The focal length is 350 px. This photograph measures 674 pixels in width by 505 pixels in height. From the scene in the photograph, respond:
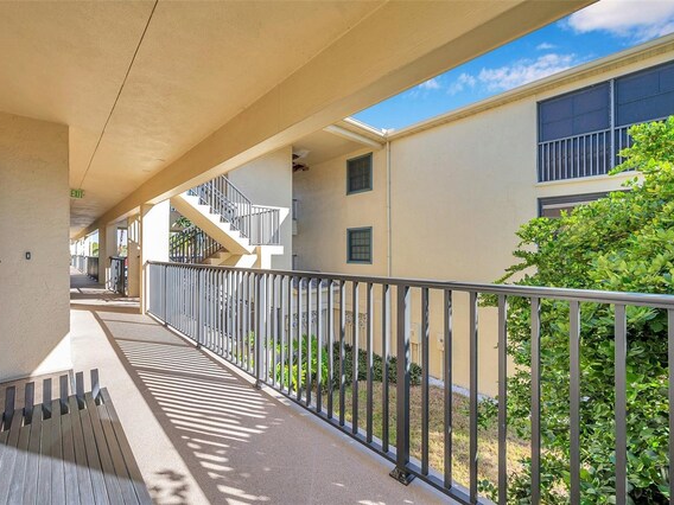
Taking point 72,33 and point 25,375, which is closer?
point 72,33

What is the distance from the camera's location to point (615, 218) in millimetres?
2116

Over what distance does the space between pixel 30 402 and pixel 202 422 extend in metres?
0.94

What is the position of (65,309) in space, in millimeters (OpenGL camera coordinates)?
(-2692, -570, -3386)

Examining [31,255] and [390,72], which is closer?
[390,72]

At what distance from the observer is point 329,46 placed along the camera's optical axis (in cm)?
216

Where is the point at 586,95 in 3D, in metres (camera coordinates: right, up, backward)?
(4.57, 2.88, -6.66)

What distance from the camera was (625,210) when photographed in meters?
2.09

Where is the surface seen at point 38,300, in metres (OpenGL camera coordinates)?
(-2.86, -0.46, -3.26)

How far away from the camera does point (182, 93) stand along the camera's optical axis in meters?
2.79

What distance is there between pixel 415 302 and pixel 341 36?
22.7ft

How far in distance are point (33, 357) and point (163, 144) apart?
2551mm

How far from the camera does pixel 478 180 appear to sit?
7923 mm

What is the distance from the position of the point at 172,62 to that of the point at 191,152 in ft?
6.53

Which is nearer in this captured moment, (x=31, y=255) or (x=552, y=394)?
(x=552, y=394)

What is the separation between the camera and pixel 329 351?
2297 millimetres

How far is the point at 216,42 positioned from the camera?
2.12 m

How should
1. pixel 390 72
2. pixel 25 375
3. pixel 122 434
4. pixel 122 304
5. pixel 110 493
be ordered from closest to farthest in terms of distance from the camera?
pixel 110 493, pixel 122 434, pixel 390 72, pixel 25 375, pixel 122 304

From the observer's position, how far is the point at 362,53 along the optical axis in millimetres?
1956

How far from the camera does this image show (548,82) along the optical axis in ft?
22.3

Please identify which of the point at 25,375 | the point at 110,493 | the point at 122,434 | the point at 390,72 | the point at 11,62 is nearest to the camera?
the point at 110,493

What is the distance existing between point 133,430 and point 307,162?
10523mm

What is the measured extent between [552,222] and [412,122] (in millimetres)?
7000
